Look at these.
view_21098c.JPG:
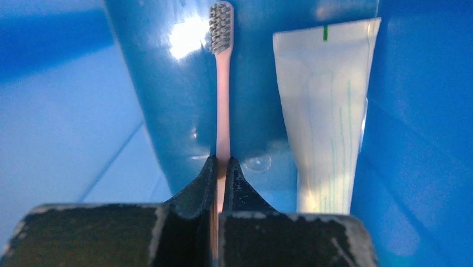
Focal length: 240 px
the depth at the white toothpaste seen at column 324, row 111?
That's 11.5cm.
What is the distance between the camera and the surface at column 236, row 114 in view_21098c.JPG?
Estimated at 13.5cm.
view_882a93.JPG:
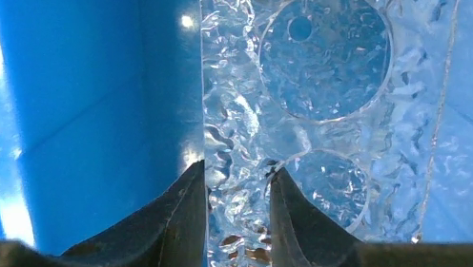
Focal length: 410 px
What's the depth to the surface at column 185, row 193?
Roughly 11.0cm from the viewpoint.
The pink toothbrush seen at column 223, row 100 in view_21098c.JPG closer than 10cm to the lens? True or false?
False.
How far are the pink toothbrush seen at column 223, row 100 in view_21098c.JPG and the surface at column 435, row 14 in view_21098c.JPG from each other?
Close to 9.1cm.
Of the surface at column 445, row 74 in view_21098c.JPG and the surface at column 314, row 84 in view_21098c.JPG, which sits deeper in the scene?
It's the surface at column 314, row 84 in view_21098c.JPG.
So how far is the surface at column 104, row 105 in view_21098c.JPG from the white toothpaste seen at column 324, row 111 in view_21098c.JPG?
I'd say 10.0cm.
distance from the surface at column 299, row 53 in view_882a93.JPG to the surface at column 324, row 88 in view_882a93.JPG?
Around 1.4cm.
